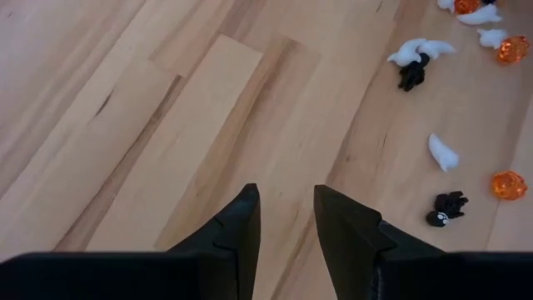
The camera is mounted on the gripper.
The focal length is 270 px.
Suppose someone pokes the black spider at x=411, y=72 so it slides left in the picture; does it go toward the centre or away from the centre of the frame? Answer: Toward the centre.
Which word, left or right, makes 'the black spider is not to the ___ of the gripper' false from the camera's view? Answer: Right.
To push the white ghost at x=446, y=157 off the farther of the photo's left and right edges, which side of it do I poke, left or right? Answer: Right.
Which half of the frame is the better place to drop a tool that must not touch the white ghost, right or left? Answer: Left.
